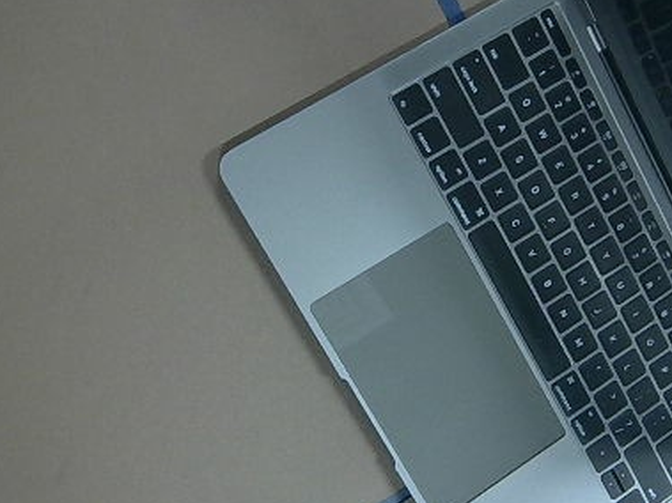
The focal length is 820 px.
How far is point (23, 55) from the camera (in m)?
0.37
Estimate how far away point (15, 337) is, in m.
0.38
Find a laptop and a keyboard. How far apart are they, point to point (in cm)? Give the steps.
Laptop: pixel (640, 225), depth ≈ 46.1 cm
Keyboard: pixel (511, 130), depth ≈ 43.8 cm
Gap across the image ≈ 9.0 cm
Depth gap = 46.1 - 43.8 = 2.3 cm
Total distance = √(gap across the image² + depth gap²) = √(9.0² + 2.3²) = 9.3 cm
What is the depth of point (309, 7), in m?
0.41
